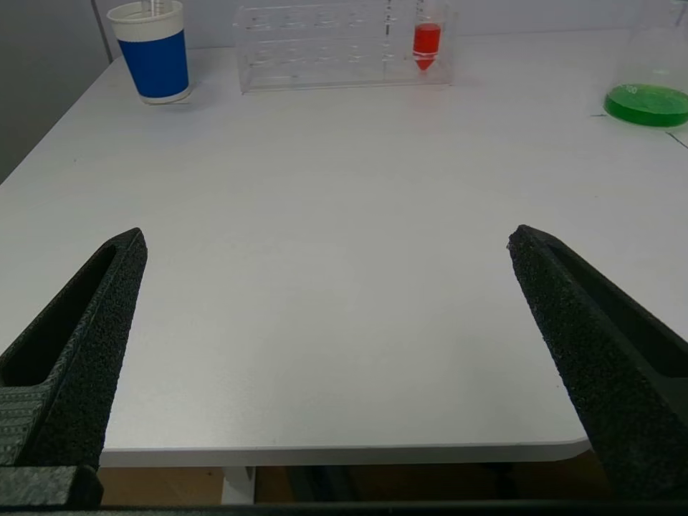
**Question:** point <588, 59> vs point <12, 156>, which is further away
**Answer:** Point <12, 156>.

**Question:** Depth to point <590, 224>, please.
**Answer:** 14.1 in.

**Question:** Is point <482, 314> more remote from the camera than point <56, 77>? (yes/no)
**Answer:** No.

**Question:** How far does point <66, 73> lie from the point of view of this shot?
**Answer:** 27.5 in.

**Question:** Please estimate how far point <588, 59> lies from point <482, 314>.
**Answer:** 18.5 in.

